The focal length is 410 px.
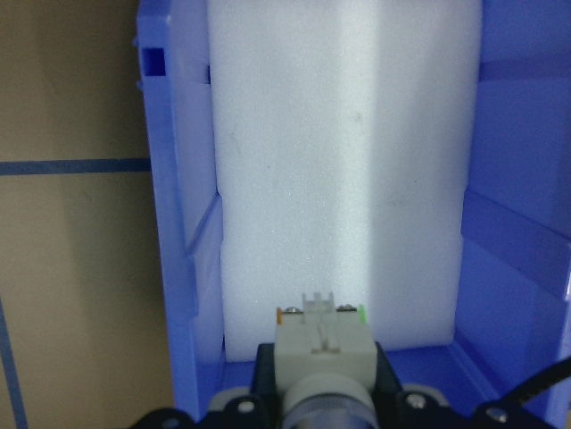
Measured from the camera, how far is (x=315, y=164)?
0.307 m

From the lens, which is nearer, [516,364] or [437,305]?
[516,364]

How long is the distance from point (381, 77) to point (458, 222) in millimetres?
128

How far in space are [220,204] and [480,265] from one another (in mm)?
200

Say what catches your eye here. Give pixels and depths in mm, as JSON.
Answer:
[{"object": "blue bin", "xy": [174, 224], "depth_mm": 193}]

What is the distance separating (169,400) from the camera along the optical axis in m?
0.362

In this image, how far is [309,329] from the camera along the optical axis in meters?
0.144

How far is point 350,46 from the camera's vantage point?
28.6cm

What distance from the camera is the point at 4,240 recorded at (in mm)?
316

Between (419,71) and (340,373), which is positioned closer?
(340,373)

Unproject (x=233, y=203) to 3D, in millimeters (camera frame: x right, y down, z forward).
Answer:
(-42, -8, 312)

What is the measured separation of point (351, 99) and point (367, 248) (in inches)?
4.52

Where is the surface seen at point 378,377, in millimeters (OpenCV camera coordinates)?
(29, 53, 135)

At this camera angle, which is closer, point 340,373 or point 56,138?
point 340,373

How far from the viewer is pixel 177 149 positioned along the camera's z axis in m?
0.184

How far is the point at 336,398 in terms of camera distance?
12.0 centimetres

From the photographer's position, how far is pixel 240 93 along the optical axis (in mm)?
290

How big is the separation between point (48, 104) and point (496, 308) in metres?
0.348
